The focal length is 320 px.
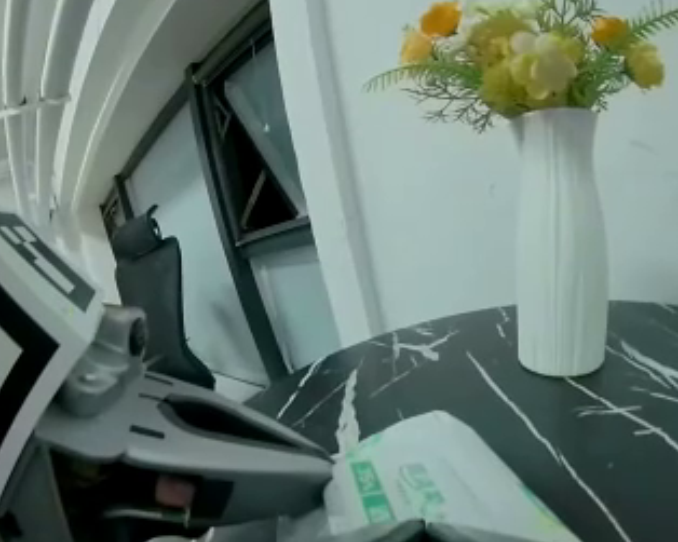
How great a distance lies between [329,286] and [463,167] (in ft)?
1.333

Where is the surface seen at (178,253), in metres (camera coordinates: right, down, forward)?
(-0.602, -0.082, 1.267)

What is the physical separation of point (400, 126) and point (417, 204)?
153mm

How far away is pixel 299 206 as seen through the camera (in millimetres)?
1639

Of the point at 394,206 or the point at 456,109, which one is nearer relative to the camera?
the point at 456,109

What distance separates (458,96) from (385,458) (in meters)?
0.312

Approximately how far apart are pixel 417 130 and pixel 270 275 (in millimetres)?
1148

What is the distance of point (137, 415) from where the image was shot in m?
0.122

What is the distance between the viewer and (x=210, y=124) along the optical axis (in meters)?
1.547

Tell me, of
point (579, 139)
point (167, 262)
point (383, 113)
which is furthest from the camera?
point (167, 262)

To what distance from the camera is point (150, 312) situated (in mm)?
1412

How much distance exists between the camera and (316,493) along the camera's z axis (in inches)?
5.55

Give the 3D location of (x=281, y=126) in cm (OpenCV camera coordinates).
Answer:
(-25.4, -61.1, 144.6)

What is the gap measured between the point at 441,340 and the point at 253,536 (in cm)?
32.6

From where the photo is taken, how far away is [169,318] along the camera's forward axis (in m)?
1.296

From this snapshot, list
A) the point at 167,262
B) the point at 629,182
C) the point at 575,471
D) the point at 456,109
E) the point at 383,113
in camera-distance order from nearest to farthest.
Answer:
1. the point at 575,471
2. the point at 456,109
3. the point at 629,182
4. the point at 383,113
5. the point at 167,262

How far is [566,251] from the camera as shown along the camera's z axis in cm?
23.1

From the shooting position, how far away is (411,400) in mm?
289

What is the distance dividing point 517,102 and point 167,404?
1.034 ft

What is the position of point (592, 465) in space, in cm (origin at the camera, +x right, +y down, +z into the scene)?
(15.8, 11.8, 13.8)

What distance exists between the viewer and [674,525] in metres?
0.074

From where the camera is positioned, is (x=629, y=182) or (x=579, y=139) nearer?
(x=579, y=139)

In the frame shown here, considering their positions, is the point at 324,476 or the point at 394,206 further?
the point at 394,206
